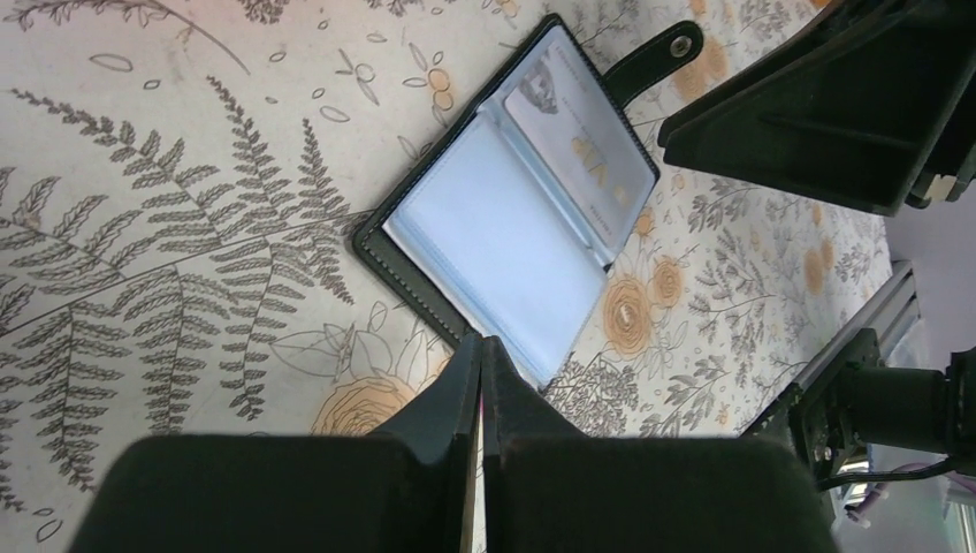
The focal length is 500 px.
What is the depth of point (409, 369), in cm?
17.5
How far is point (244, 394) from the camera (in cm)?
14.2
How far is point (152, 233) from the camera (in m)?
0.131
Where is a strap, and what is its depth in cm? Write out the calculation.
Position in the image: (672, 48)
Edges: (643, 45), (665, 76)
Size in the image = sqrt((665 - 643)^2 + (76 - 45)^2) = 38 px
True size: about 1.9 cm
Depth = focal length * true size / size in the image = 500 * 1.9 / 38 = 25.0 cm
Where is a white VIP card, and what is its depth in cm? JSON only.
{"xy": [561, 110], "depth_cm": 22.0}
